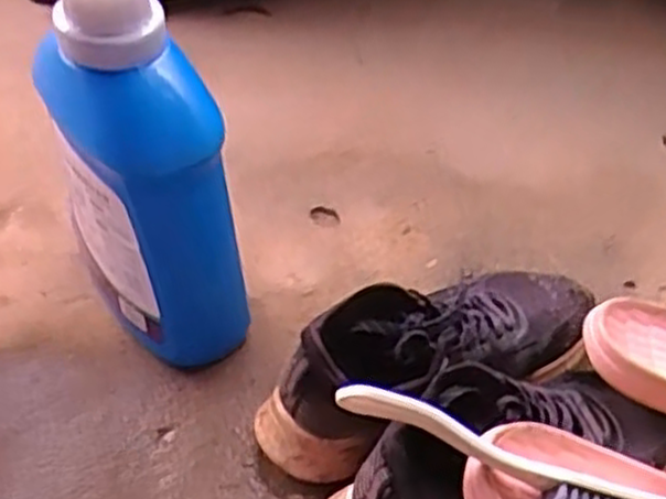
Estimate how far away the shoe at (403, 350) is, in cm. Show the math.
Edge pixels: (258, 446), (577, 282)
Physical size across the line of sight ≈ 24.4 cm
Size in pixels = √((577 − 258)² + (446 − 282)²) = 359 px
Focal length ≈ 880 px
Depth = focal length × physical size ÷ size in pixels = 880 × 24.4 ÷ 359 = 59.8 cm
